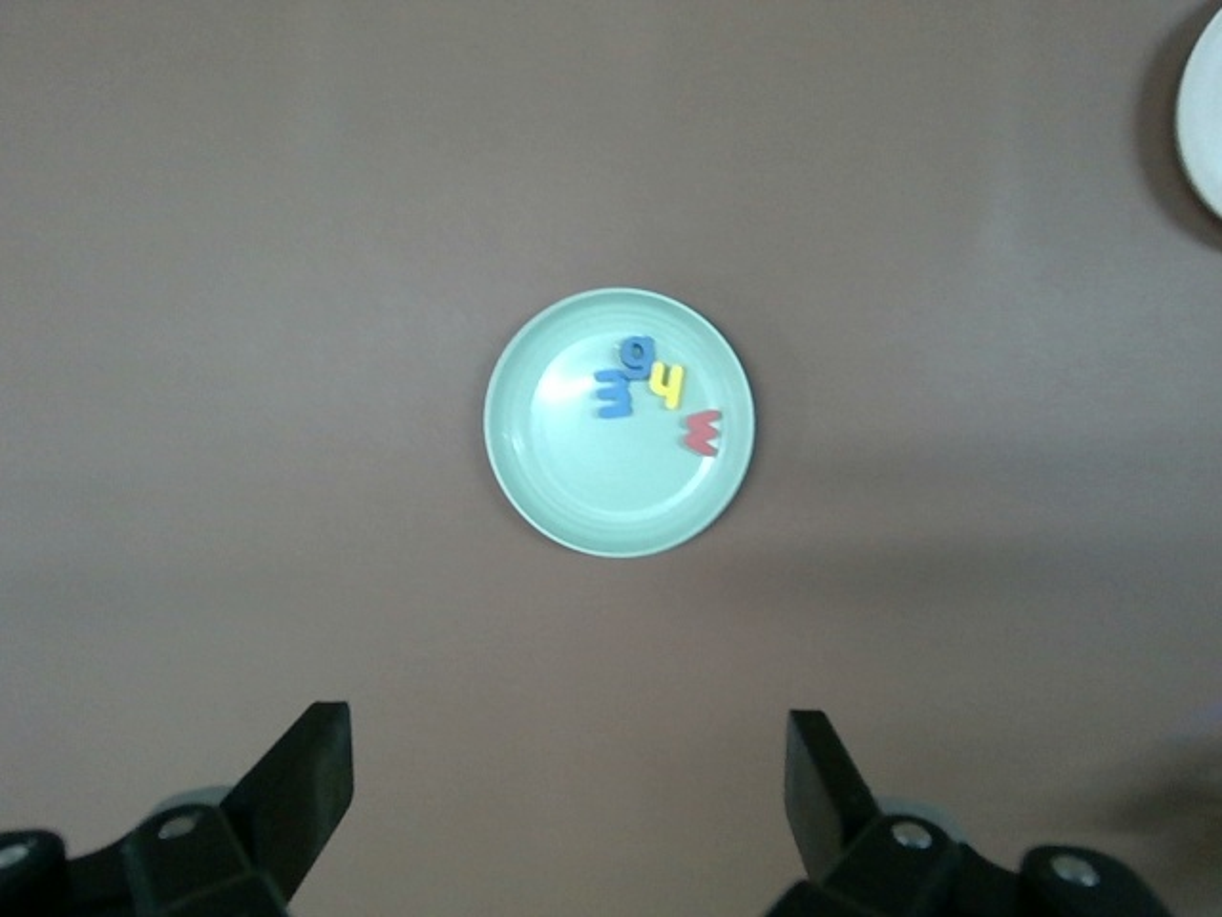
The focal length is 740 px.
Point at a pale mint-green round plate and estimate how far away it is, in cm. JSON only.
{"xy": [625, 486], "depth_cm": 57.3}
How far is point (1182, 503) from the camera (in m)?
0.562
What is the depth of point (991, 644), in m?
0.579
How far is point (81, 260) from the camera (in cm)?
58.4
